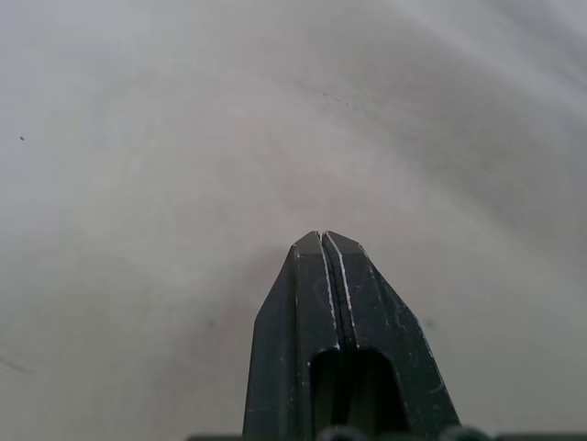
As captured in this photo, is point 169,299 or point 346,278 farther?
point 169,299

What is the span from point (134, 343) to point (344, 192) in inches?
3.15

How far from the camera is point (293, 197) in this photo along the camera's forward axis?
0.121m

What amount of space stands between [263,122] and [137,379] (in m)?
0.093

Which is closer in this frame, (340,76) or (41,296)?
(41,296)

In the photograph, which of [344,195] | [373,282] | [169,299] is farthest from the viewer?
[344,195]

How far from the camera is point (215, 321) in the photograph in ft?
0.308

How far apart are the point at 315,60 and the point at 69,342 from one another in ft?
0.480

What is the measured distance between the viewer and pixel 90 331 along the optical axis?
3.46 inches

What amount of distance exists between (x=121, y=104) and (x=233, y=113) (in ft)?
0.126

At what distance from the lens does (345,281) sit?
2.72 inches

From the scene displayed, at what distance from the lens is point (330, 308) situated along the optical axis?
2.55 inches

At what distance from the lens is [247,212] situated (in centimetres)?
11.5

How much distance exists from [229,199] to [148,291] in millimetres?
37

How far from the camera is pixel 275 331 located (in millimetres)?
65

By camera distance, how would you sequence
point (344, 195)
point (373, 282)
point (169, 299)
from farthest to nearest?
point (344, 195), point (169, 299), point (373, 282)

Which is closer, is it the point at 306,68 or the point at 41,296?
the point at 41,296

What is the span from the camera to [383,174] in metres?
0.138

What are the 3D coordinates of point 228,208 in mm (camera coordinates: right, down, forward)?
(-21, -4, 114)

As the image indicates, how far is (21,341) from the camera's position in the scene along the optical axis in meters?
0.083

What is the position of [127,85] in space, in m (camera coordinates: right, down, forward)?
(-0.060, -0.048, 0.129)

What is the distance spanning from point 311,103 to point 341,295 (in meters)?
0.104

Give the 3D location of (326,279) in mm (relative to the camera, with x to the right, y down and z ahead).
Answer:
(6, 12, 71)
